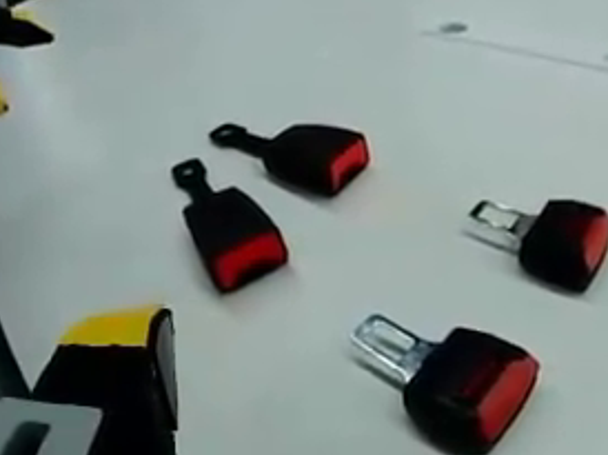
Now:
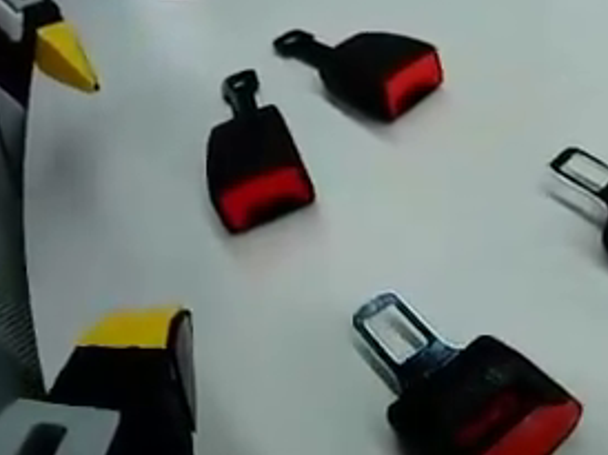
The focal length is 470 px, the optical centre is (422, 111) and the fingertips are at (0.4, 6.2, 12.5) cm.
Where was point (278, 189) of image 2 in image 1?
[259, 253]
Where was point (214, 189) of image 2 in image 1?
[206, 257]
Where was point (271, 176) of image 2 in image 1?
[253, 242]
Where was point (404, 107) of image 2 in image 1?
[343, 184]
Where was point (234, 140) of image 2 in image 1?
[205, 218]
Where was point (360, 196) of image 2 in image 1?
[322, 254]
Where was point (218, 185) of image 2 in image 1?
[209, 253]
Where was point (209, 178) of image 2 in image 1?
[198, 249]
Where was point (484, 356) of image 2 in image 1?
[463, 341]
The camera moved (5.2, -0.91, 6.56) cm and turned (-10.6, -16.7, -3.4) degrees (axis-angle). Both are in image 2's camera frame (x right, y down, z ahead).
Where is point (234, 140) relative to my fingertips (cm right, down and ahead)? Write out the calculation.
Same point in image 1: (205, 218)
Lens distortion: too large to triangulate
Depth by eye ≈ 25.0 cm
Right of the camera ≈ -10.6 cm
Down from the camera ≈ 1.7 cm
From the fingertips = (right, down, depth) - fingertips = (-10.6, 1.7, 25.0) - (0.4, 6.2, 12.5) = (-11.0, -4.5, 12.5) cm
Between the fingers? no
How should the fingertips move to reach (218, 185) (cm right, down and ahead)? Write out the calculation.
Same point in image 1: (209, 253)
Lens distortion: too large to triangulate
Depth by eye ≈ 22.0 cm
Right of the camera ≈ -10.3 cm
Down from the camera ≈ 3.8 cm
From the fingertips = (right, down, depth) - fingertips = (-10.3, 3.8, 22.0) - (0.4, 6.2, 12.5) = (-10.7, -2.4, 9.5) cm
Between the fingers? no
